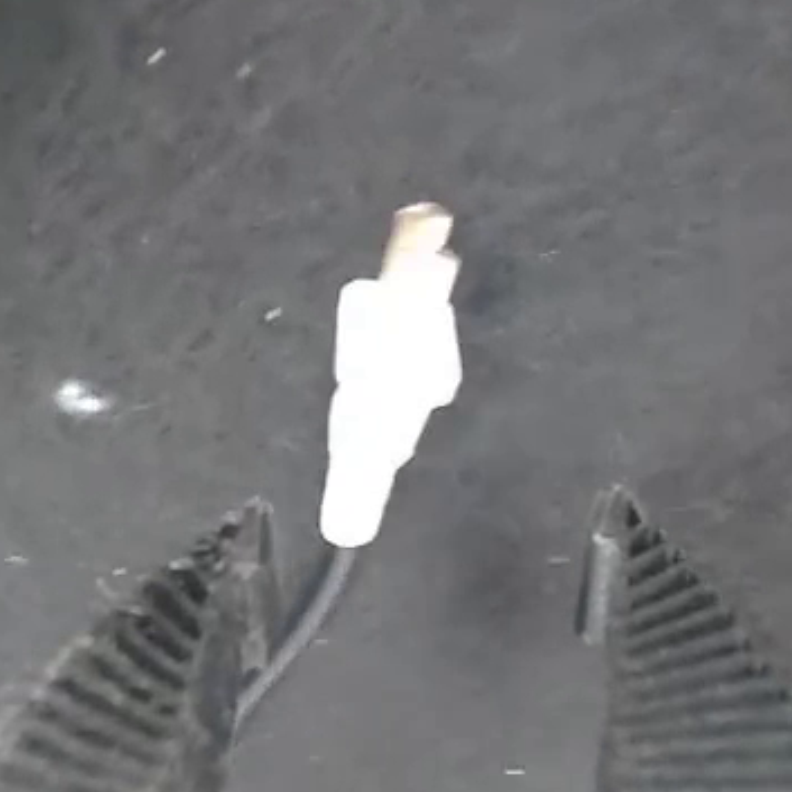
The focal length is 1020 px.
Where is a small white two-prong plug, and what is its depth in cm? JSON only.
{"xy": [389, 382], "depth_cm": 14.0}
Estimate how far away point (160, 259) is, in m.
0.142
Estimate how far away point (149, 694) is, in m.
0.095
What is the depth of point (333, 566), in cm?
16.5
